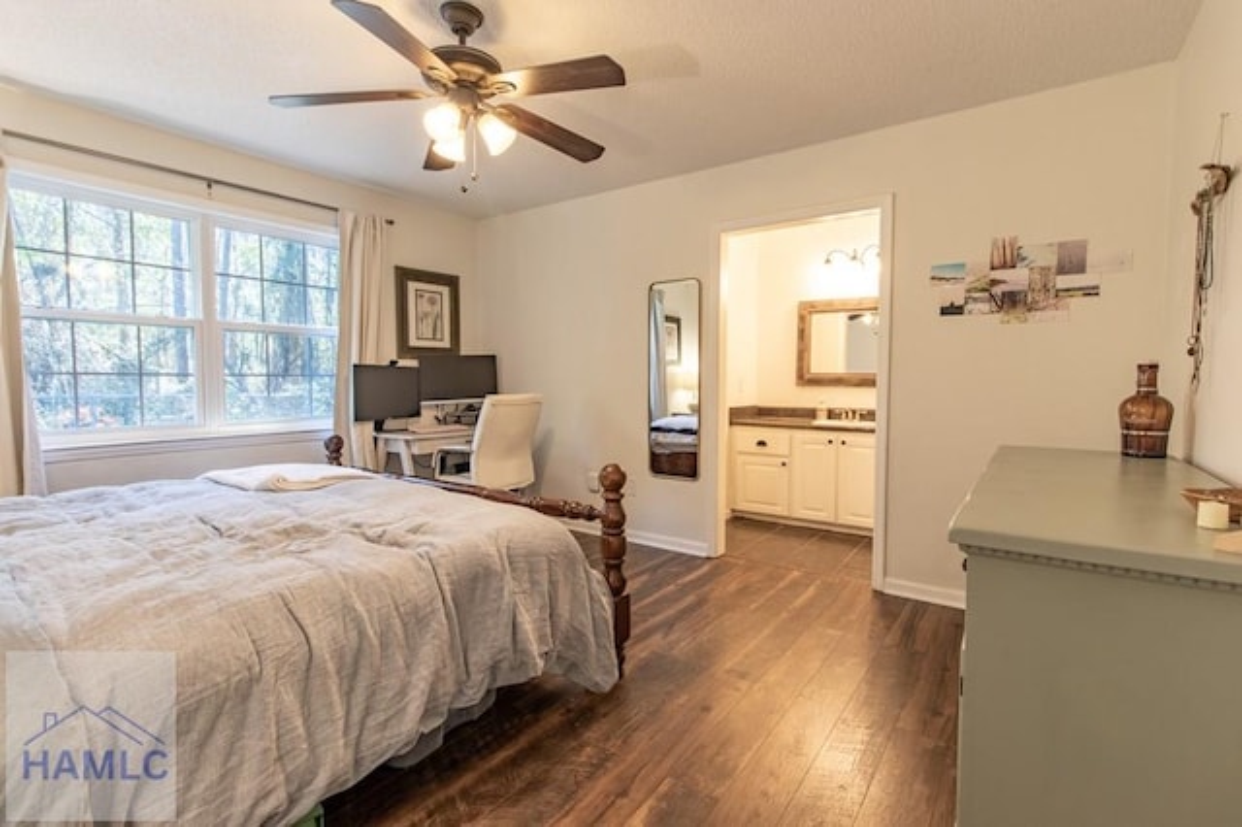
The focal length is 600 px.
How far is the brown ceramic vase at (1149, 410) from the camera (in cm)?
200.2
